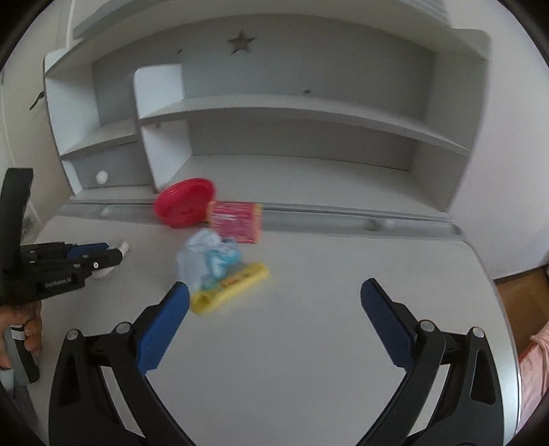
Operator: In terms of depth, which comes first from the camera: point (317, 153) or the shelf hutch at (275, 113)?
Robot: shelf hutch at (275, 113)
Operator: In terms of depth, which comes first from the camera: point (291, 385) or point (229, 200)?
Robot: point (291, 385)
Operator: In terms of depth, which comes first from the camera: point (212, 216) or point (288, 57)?
Robot: point (212, 216)
Operator: In terms of depth, which comes first from the camera: point (252, 390) or point (244, 291)?
Robot: point (252, 390)
Operator: Give me the direct distance from point (252, 390) to the shelf hutch at (275, 113). Measure in centimetres.
Robot: 27.3
